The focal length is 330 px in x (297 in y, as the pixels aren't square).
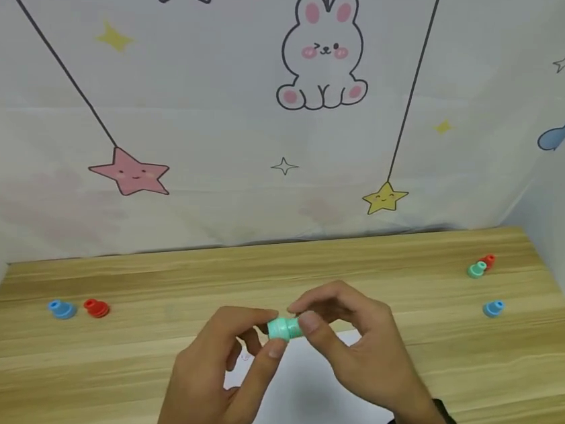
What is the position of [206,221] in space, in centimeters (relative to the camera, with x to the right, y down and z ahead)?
(-13.0, 1.9, 60.1)

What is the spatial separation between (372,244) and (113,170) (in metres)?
0.463

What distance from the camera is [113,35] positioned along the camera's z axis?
367 mm

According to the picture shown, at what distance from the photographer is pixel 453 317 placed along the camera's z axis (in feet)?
1.762

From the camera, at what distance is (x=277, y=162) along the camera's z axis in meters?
0.505

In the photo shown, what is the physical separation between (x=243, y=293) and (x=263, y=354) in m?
0.340

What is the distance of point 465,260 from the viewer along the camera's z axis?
60.4 cm

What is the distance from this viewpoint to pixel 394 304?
0.559 metres

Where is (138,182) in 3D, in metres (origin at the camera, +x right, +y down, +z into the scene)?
(-0.210, -0.049, 0.531)

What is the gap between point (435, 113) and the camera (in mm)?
444

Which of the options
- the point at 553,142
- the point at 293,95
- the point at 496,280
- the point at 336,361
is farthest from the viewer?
the point at 496,280

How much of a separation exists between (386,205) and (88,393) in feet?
1.824

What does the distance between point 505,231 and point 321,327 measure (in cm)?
61.5

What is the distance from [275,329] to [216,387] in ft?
0.200

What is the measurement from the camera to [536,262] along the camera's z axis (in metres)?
0.588

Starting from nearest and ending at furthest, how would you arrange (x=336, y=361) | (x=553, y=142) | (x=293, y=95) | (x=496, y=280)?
(x=336, y=361) < (x=293, y=95) < (x=553, y=142) < (x=496, y=280)

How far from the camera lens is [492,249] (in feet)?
2.028

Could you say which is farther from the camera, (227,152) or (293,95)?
(227,152)

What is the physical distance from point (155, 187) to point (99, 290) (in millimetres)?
233

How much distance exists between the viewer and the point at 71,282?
62.4cm

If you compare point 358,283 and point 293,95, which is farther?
point 358,283

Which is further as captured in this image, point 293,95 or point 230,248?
point 230,248

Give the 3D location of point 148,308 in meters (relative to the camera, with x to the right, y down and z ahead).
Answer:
(-0.218, 0.178, 0.580)
